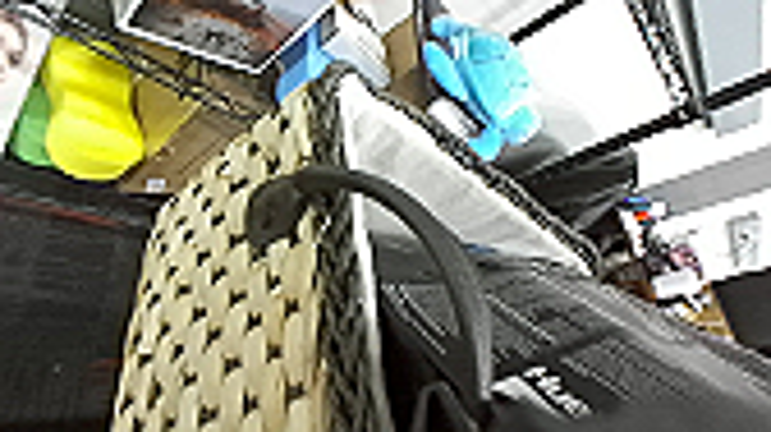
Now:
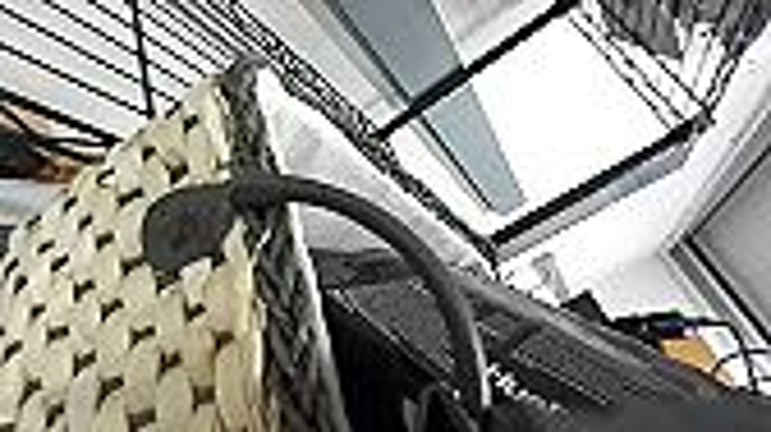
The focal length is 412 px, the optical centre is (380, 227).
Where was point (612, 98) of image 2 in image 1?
out of view
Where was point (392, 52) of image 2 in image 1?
out of view
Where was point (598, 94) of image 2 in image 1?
out of view
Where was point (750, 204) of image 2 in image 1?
out of view
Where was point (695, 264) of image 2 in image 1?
out of view
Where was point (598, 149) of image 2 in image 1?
out of view
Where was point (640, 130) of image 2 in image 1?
out of view
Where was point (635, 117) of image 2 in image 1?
out of view
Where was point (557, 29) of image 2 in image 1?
out of view
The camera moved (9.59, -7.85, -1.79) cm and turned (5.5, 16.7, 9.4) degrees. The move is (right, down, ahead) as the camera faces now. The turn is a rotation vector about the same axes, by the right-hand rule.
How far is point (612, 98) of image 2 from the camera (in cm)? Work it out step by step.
Same point in image 1: out of view, so can't triangulate
Estimated depth ≈ 116.7 cm
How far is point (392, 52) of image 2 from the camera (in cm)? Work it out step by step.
Same point in image 1: out of view, so can't triangulate
Estimated depth ≈ 72.0 cm
